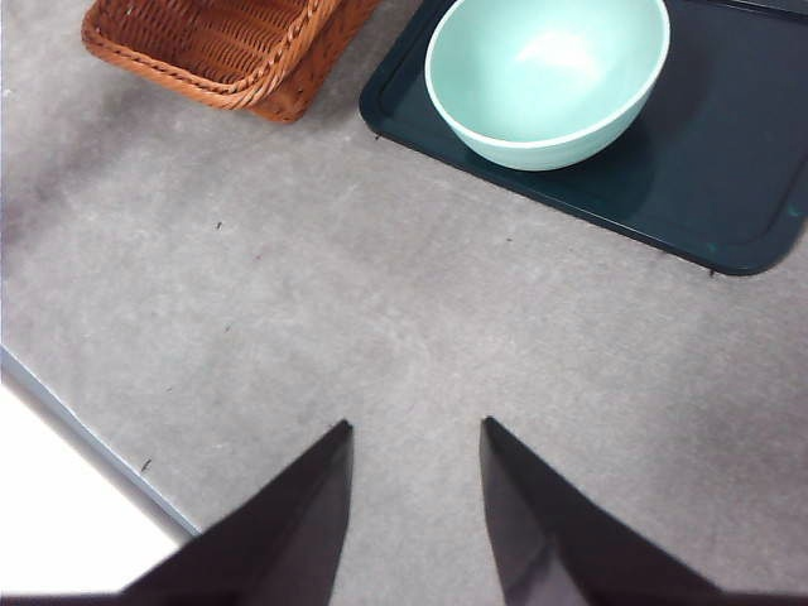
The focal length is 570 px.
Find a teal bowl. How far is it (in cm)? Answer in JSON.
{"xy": [537, 81], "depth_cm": 34.3}
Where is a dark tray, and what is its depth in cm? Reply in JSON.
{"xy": [702, 182], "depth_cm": 29.8}
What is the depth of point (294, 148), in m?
0.39
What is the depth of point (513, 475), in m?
0.09
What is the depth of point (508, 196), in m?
0.33
